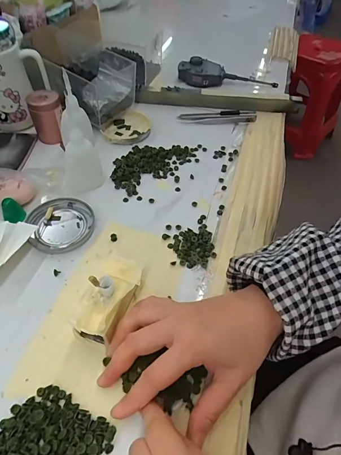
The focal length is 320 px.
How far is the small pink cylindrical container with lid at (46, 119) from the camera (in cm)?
47.2
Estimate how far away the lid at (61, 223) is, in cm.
38.2
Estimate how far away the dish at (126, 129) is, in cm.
51.3
